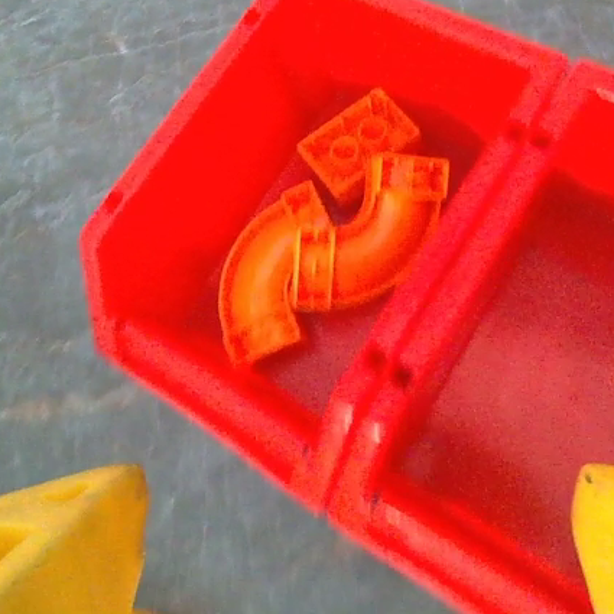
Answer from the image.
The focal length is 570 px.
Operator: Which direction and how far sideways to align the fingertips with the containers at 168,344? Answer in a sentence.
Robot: Lining my fingers up with the containers at 168,344 takes a sideways move of 7.7 centimetres left.
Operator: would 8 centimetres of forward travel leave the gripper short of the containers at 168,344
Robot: Yes
